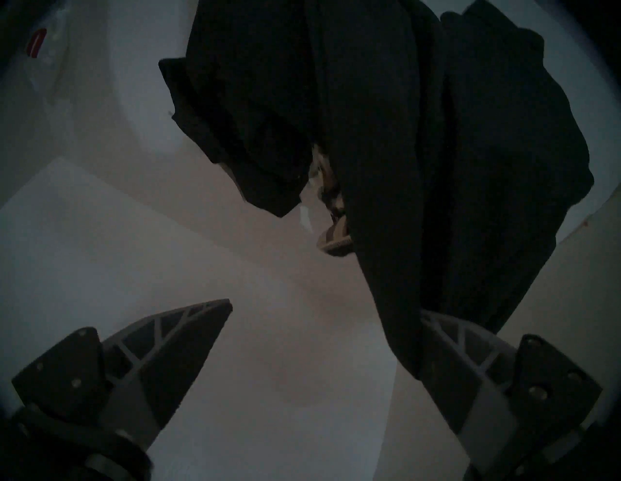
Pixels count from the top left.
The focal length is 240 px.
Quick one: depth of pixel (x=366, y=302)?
Depth: 46.3 cm.
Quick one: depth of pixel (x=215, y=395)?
Depth: 32.9 cm.
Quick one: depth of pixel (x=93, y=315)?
Depth: 33.0 cm.
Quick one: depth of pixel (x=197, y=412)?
Depth: 30.7 cm.
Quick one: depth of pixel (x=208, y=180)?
Depth: 36.3 cm.
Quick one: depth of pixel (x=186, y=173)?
Depth: 36.9 cm.
